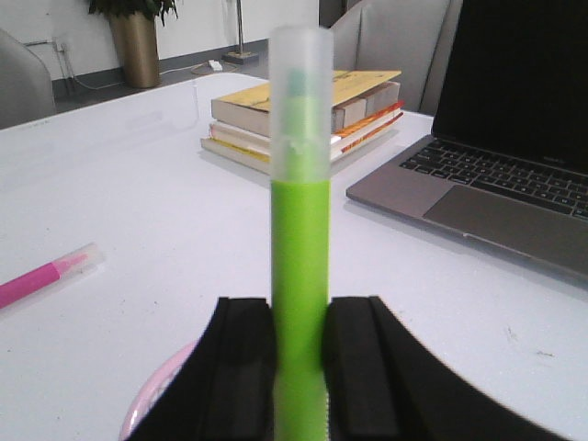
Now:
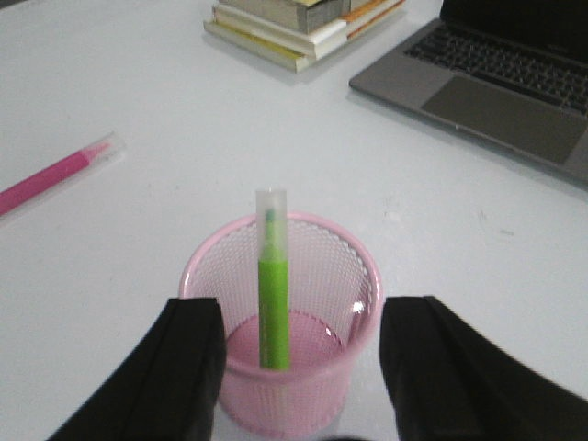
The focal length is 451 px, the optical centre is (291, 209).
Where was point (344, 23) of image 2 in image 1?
[338, 138]
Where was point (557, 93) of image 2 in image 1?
[563, 201]
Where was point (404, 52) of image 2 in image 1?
[399, 165]
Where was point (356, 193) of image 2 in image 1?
hidden
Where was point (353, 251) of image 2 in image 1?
hidden
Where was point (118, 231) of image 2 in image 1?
[81, 355]
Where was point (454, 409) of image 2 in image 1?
on the gripper
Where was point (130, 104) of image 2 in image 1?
[116, 215]
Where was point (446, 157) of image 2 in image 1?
[458, 267]
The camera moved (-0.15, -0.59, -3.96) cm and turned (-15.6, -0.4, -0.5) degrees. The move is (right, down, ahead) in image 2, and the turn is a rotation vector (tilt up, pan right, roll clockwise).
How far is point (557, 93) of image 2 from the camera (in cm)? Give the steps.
Same point in image 1: (563, 201)
Lens distortion: small
With the camera's turn undone = (563, 201) rotated by (15.6, 0.4, 0.5) degrees = (580, 77)
Disparity in x = 580 − 557 = 23 px
Pixels from centre = 580 − 291 = 289 px
Depth = (focal length × move right − pixels from centre × move ahead) / disparity = (451 × (-0.15) − 289 × (-3.96)) / 23 = (-67.65 − (-1144.44)) / 23 = 1076.79 / 23 = 46.8 cm
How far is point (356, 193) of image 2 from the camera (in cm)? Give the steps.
Same point in image 1: hidden, so can't triangulate
Depth ≈ 37.7 cm
